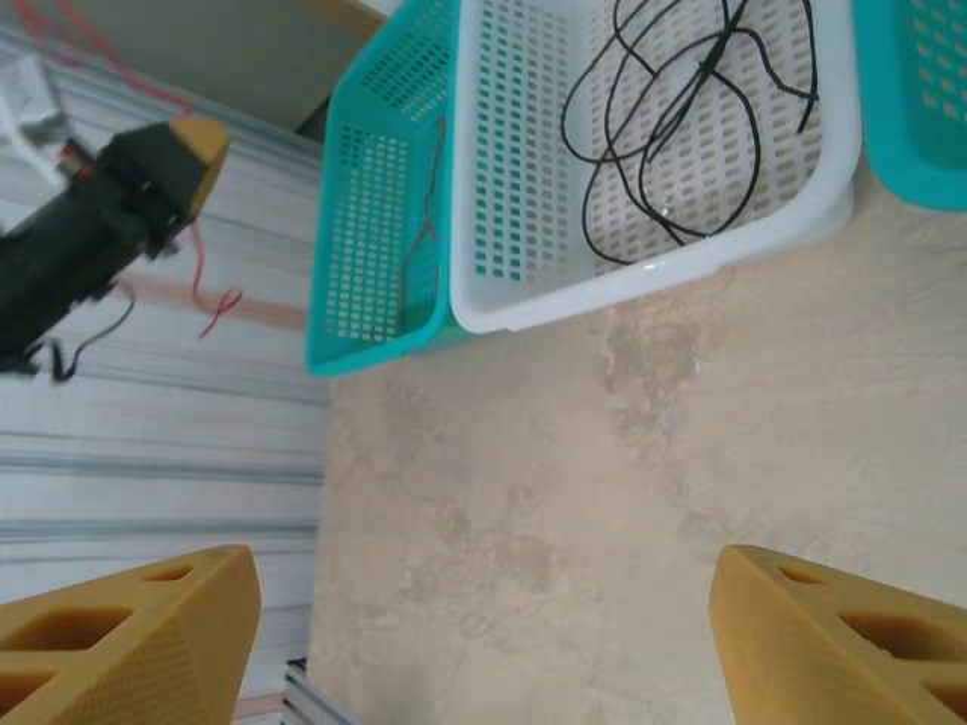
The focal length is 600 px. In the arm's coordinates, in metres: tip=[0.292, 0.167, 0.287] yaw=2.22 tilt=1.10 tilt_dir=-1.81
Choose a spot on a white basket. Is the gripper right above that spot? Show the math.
White basket: at (525, 271)
Where the gripper would land: right of the picture
Error right in the picture ≈ -0.222 m
Error up in the picture ≈ 0.197 m
Picture right, in the arm's axes = (cos(yaw), sin(yaw)) = (cos(2.22), sin(2.22)) = (-0.605, 0.797)
Picture up, in the arm's axes = (-sin(yaw), cos(yaw)) = (-0.797, -0.605)
Move = error right × picture right + error up × picture up = -0.222 × (-0.605, 0.797) + 0.197 × (-0.797, -0.605) = (-0.023, -0.296) m
Target = tip + move = (0.292, 0.167) + (-0.023, -0.296) = (0.269, -0.129) m
Distance to move = √((-0.023)² + (-0.296)²) = 0.297 m
Lined up (within 0.02 m)? 0.297 ≥ 0.02, so no
